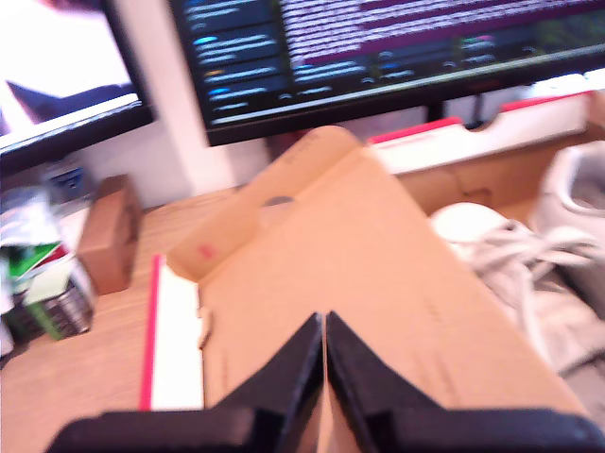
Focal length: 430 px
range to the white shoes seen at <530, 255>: 250 mm.
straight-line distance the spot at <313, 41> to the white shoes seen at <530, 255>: 259 mm.
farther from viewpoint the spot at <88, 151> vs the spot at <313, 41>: The spot at <88, 151>.
